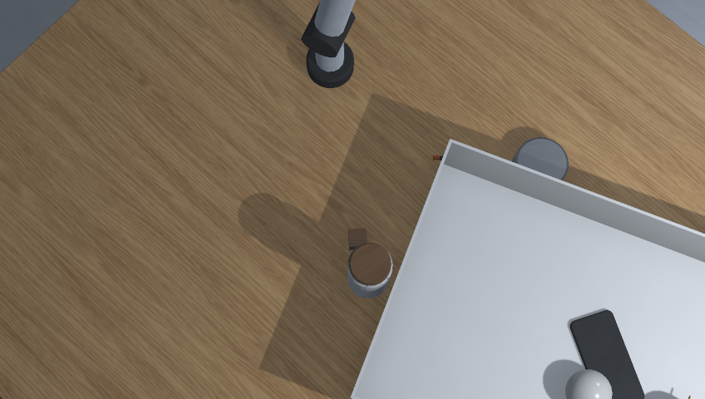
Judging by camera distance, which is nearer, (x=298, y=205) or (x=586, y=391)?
(x=586, y=391)

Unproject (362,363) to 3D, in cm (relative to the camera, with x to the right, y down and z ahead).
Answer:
(1.5, 25.0, 130.6)

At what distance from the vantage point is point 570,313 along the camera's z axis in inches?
52.03

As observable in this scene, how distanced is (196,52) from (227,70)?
0.198 ft

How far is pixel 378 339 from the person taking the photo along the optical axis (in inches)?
51.64

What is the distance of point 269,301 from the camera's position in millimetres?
1328

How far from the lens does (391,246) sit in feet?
4.423

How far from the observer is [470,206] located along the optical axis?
1360mm

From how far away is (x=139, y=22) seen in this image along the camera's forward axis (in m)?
1.435

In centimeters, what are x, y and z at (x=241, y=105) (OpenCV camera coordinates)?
(-18.1, -15.4, 140.2)

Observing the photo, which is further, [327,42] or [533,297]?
[533,297]

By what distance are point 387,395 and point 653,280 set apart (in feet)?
1.477

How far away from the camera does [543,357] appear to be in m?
1.306

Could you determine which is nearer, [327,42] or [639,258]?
[327,42]

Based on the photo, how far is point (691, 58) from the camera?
1423 millimetres

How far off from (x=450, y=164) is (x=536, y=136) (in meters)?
0.153

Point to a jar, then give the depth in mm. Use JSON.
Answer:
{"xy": [369, 270], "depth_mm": 1191}

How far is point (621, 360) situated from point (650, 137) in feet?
1.195
